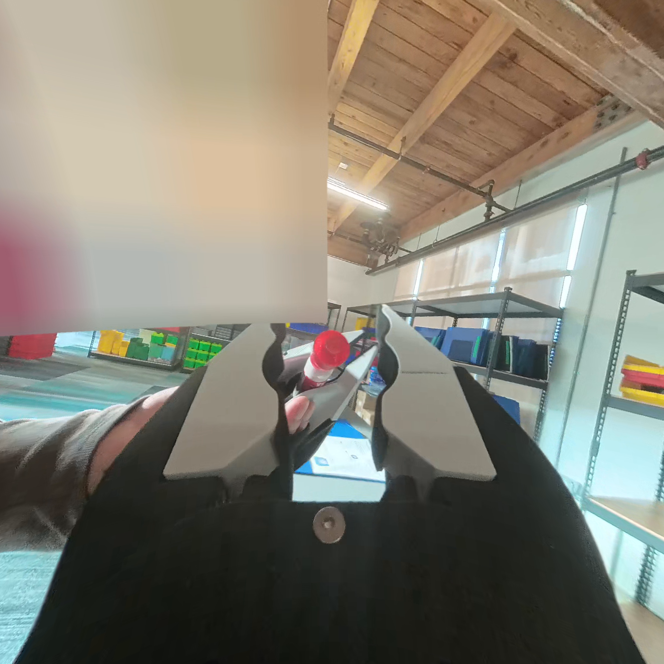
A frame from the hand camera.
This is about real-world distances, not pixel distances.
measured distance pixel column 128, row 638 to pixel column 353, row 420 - 149.9cm
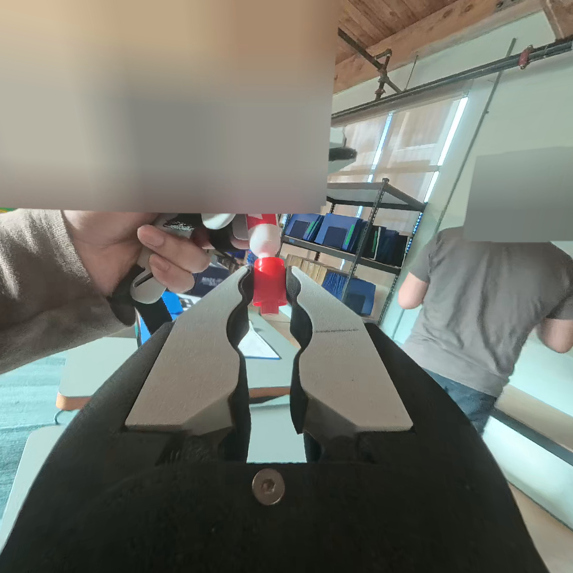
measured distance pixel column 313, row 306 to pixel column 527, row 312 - 114.6cm
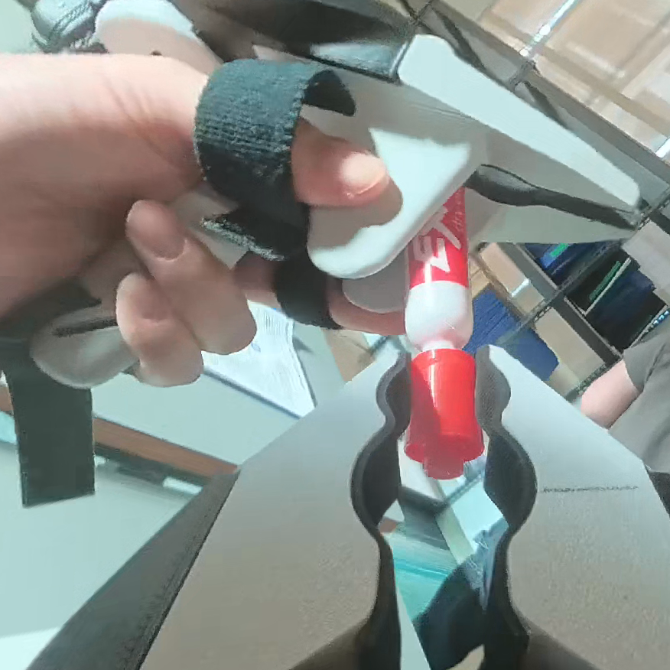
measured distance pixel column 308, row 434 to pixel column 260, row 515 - 2.0cm
